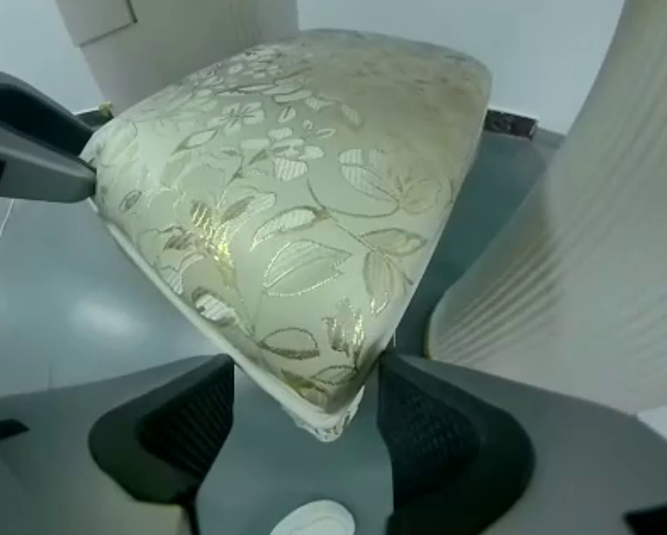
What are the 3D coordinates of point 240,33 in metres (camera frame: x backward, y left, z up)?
(-0.250, 0.122, 0.317)

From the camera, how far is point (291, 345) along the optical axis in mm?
91

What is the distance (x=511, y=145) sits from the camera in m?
0.725

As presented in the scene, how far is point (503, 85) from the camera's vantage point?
0.666m

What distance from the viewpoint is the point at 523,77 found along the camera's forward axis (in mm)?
628

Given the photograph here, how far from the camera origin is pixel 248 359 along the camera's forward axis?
3.66 inches

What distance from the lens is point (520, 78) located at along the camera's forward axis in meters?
0.635

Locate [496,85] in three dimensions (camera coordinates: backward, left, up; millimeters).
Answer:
(-667, -566, 583)

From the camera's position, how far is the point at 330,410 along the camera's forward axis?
90 mm

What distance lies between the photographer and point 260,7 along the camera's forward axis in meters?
0.240

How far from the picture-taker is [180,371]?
0.073 metres
